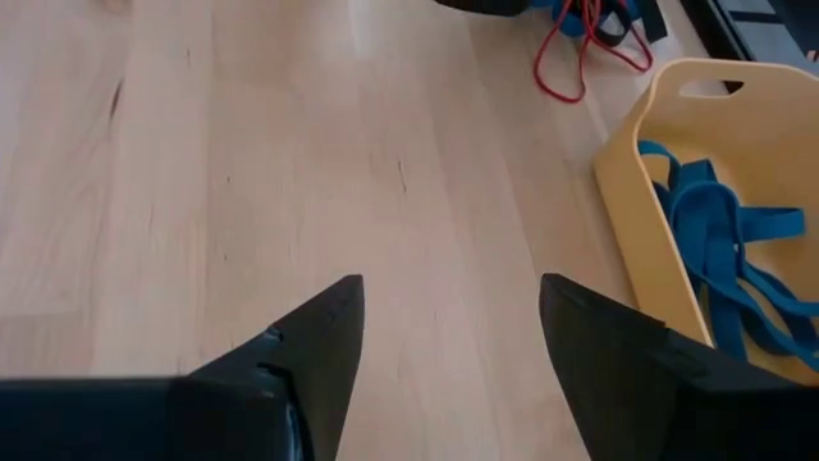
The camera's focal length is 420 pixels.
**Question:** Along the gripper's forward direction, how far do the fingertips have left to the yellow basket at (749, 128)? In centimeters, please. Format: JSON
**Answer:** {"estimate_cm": 20.1}

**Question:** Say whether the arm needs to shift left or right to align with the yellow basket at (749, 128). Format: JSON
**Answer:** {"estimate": "right"}

